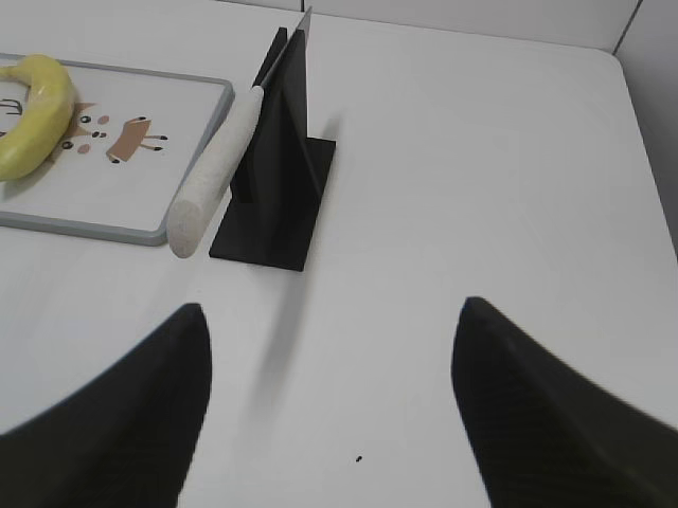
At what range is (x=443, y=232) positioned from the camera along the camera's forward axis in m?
0.45

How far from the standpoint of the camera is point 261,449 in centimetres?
33.2

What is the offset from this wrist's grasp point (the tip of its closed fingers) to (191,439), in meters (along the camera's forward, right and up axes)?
(-0.017, -0.029, -0.016)

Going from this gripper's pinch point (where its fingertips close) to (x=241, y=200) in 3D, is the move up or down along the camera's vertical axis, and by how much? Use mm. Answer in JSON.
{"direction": "up", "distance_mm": 49}

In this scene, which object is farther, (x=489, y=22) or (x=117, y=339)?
(x=489, y=22)

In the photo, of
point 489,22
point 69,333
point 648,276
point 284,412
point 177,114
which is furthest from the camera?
point 489,22

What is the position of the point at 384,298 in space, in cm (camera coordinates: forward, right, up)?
(40.4, 3.3, -5.0)

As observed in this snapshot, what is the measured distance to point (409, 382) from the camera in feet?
1.19

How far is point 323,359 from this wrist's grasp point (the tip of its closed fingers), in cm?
25.8

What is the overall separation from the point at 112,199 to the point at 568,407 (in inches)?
17.33

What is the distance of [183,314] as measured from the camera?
0.356 ft

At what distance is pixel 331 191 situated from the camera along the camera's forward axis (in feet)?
1.56

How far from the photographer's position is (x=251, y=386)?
35.7 centimetres

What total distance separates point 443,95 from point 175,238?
0.39 m

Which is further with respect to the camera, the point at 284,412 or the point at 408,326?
the point at 408,326

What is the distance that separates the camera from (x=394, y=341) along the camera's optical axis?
38.2 cm

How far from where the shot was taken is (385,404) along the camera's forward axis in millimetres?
353

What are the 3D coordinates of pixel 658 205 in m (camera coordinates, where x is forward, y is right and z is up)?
(0.478, 0.289, 0.026)

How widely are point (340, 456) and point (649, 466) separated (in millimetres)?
296

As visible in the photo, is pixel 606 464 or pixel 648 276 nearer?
pixel 606 464

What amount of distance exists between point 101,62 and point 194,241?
1.365 ft

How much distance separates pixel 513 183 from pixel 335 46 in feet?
0.91

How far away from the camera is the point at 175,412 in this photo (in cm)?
9.5

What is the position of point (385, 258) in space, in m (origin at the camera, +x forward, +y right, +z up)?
(0.428, 0.036, -0.020)

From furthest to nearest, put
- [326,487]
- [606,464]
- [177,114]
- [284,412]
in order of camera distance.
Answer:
1. [177,114]
2. [284,412]
3. [326,487]
4. [606,464]

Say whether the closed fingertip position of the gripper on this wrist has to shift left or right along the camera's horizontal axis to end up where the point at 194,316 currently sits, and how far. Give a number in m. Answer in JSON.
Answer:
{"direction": "left", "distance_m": 0.029}

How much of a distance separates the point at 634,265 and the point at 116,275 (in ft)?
1.38
